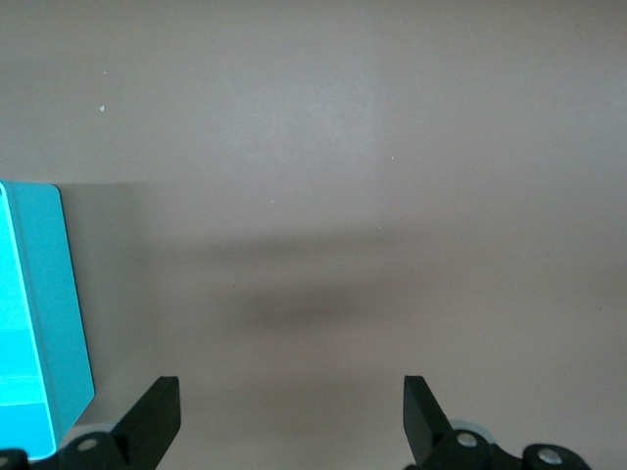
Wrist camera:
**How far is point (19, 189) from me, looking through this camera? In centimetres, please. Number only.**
40

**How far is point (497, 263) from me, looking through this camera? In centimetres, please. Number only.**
52

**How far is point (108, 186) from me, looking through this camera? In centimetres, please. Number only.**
48

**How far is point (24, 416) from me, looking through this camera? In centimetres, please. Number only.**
51

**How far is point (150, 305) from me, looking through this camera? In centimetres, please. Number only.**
51

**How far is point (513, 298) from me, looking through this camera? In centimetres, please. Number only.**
54

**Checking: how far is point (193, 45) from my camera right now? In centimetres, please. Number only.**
45

